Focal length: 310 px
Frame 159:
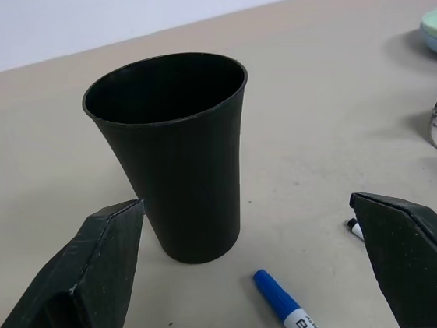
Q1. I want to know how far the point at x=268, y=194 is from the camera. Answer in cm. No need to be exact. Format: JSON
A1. {"answer_cm": 24}

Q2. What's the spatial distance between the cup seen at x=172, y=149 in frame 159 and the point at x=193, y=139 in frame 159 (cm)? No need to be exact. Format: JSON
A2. {"answer_cm": 1}

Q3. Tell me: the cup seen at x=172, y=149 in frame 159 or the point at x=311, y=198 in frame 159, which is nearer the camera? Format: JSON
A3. {"answer": "cup seen at x=172, y=149 in frame 159"}

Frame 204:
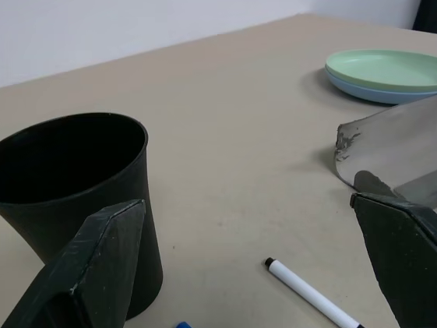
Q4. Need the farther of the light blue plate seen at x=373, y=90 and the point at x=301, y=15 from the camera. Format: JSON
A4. {"answer": "point at x=301, y=15"}

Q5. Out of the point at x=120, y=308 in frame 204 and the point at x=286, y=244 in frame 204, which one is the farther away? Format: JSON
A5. {"answer": "point at x=286, y=244 in frame 204"}

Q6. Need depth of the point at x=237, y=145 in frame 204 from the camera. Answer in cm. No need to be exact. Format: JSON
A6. {"answer_cm": 34}

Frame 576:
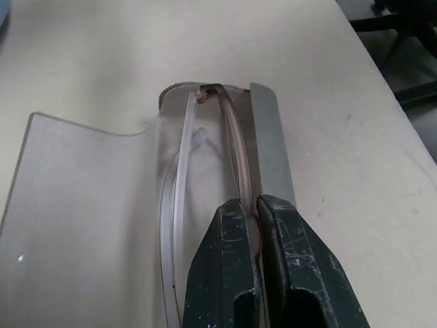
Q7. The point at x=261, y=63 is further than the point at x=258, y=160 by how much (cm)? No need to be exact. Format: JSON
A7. {"answer_cm": 7}

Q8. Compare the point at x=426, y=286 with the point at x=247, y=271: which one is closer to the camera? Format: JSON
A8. {"answer": "point at x=247, y=271"}

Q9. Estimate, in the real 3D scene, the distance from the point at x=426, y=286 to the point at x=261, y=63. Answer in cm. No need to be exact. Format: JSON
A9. {"answer_cm": 15}

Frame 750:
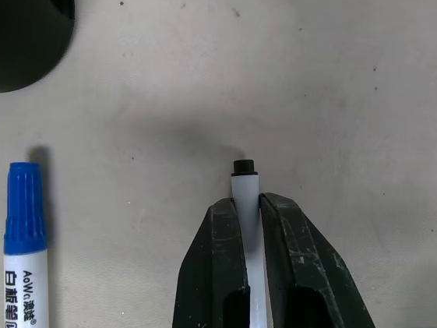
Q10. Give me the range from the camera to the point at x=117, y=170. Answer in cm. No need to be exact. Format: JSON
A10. {"answer_cm": 12}

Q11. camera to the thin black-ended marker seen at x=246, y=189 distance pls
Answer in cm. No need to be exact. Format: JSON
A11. {"answer_cm": 11}

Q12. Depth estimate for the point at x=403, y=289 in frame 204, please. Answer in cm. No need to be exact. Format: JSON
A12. {"answer_cm": 8}

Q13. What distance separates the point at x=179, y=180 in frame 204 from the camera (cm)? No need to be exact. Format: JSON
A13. {"answer_cm": 30}

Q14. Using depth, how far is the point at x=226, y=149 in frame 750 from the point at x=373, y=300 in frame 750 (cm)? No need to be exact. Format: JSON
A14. {"answer_cm": 8}

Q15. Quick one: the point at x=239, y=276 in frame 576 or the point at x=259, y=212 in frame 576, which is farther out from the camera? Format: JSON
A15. {"answer": "point at x=259, y=212 in frame 576"}

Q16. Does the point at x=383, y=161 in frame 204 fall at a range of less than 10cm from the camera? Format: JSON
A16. {"answer": false}

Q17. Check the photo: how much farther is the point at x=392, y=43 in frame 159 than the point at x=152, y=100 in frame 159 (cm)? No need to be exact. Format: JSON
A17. {"answer_cm": 24}

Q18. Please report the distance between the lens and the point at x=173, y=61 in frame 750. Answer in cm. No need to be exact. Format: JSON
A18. {"answer_cm": 12}

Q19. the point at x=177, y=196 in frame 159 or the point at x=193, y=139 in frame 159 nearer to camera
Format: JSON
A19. {"answer": "point at x=193, y=139 in frame 159"}

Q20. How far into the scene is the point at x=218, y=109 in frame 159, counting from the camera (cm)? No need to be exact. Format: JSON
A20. {"answer_cm": 13}

